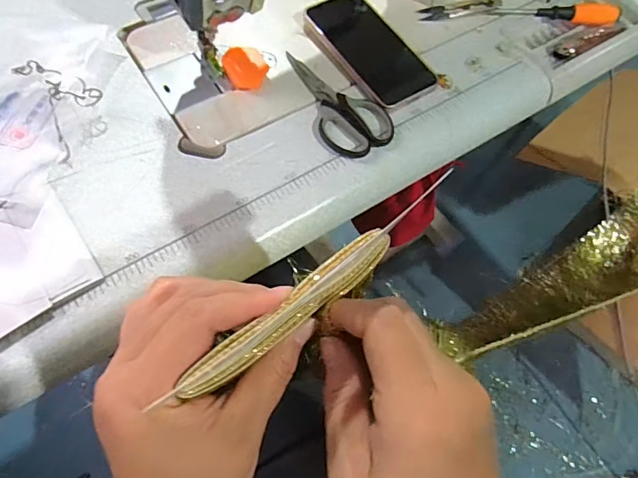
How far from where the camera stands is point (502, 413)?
1.029m

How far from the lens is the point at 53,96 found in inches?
15.00

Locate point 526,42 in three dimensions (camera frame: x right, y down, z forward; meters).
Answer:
(0.242, -0.229, 0.513)

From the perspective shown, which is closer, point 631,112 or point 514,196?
point 631,112

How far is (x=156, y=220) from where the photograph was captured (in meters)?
0.367

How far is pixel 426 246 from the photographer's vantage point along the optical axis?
4.067 feet

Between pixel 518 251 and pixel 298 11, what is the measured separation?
98.5 cm

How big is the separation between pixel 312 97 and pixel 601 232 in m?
0.637

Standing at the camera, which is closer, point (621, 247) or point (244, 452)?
point (244, 452)

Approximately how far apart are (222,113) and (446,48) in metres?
0.261

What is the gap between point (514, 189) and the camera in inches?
48.72

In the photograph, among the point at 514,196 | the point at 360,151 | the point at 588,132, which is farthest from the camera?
the point at 514,196

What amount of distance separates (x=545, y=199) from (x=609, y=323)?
1.508ft

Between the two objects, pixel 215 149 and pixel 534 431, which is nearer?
pixel 215 149

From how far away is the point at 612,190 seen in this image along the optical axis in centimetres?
81.1

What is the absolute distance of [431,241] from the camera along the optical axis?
1.230 metres

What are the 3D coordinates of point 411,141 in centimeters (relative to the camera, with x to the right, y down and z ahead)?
(9.1, -9.6, 43.0)

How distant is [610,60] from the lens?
0.536 m

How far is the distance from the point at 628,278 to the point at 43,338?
0.844 meters

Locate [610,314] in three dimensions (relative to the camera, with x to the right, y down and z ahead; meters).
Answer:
(0.546, 0.142, 0.823)

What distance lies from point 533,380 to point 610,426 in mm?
191

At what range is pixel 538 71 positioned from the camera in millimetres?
494

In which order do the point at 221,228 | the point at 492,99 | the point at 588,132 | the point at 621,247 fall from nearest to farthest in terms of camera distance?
the point at 221,228, the point at 492,99, the point at 621,247, the point at 588,132
